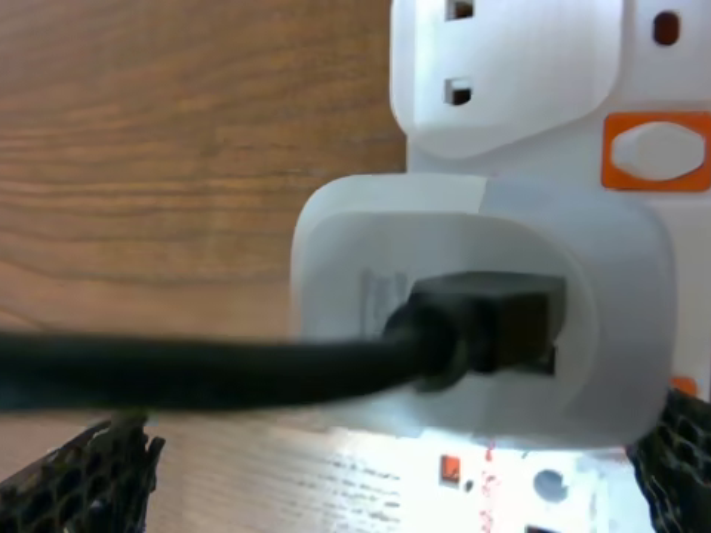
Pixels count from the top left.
additional distance the socket seen at [415, 481] beyond the plug seen at [342, 237]	32 mm
additional distance point [335, 111] beyond the orange switch seen at [656, 153]	57 mm
additional distance point [397, 496] beyond point [648, 296]	81 mm
